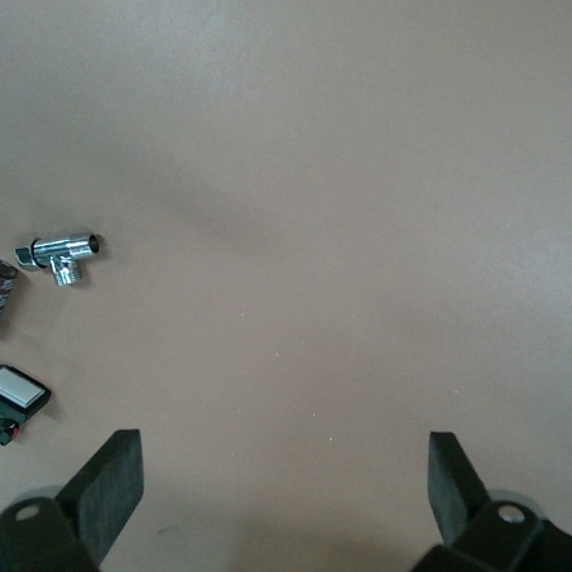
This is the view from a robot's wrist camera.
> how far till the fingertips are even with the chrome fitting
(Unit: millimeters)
213 millimetres
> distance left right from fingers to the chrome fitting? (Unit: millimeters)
left: 185 millimetres
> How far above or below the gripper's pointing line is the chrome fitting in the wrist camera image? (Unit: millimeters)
up: 58 millimetres
